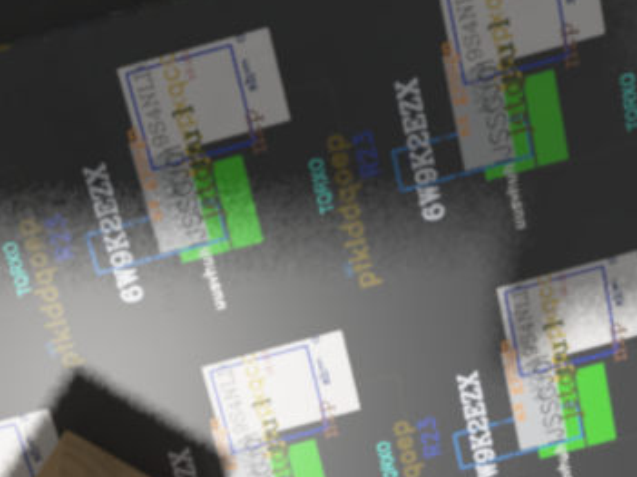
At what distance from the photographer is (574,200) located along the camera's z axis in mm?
201

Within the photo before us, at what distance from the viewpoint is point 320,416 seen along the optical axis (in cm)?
20.3

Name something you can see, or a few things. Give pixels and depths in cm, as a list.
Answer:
- book (218, 305): 19.6 cm

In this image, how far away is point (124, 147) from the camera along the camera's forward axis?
0.187 meters

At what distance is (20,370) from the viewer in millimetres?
193

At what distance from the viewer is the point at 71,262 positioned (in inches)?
7.49
